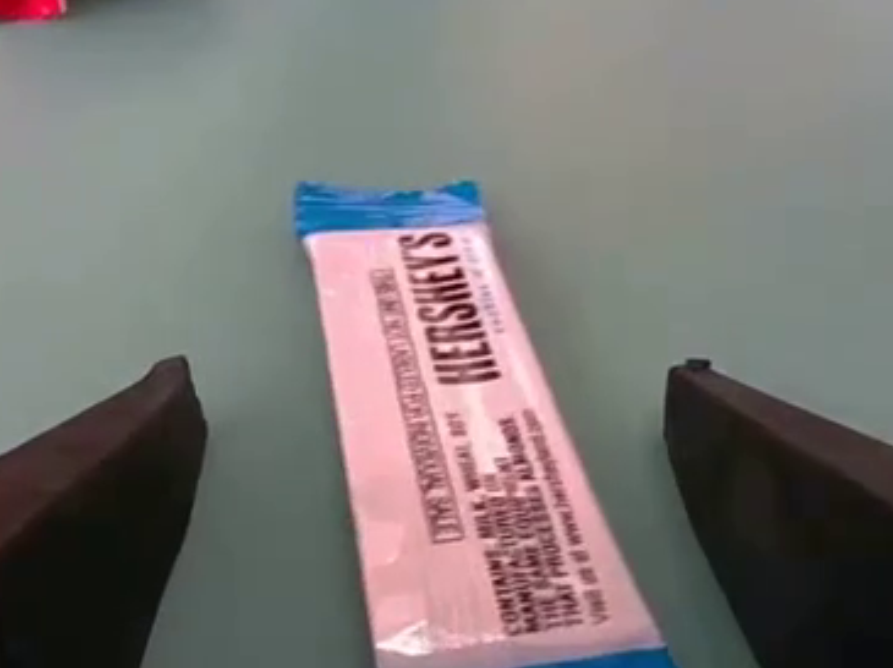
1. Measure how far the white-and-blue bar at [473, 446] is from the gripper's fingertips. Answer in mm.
10 mm
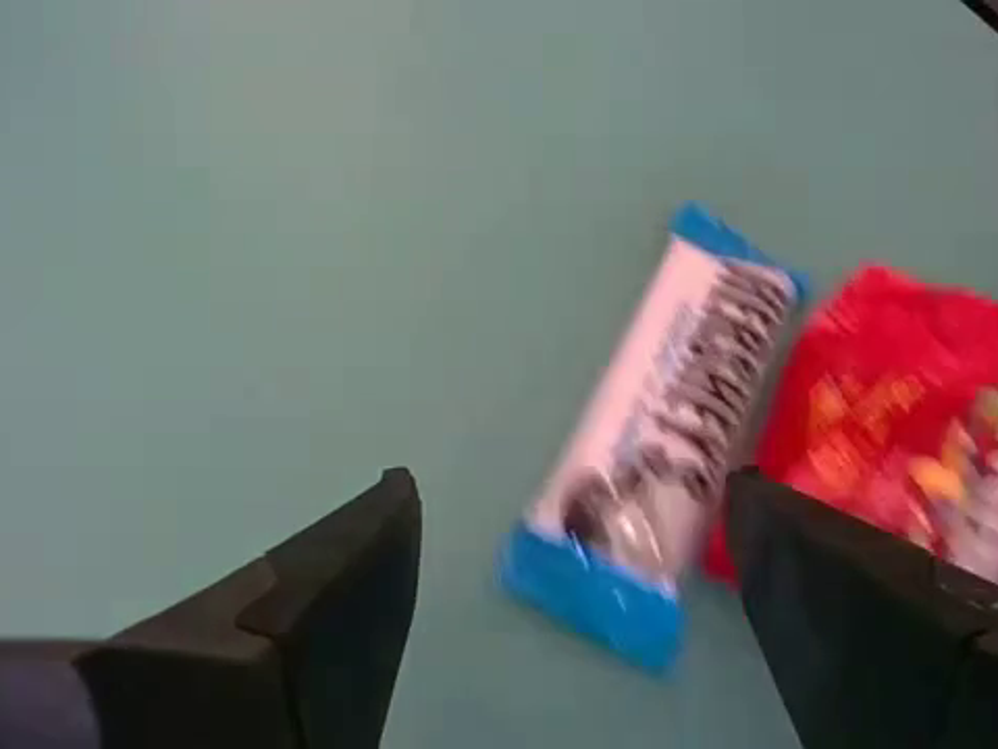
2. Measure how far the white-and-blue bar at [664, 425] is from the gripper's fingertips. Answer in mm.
25 mm
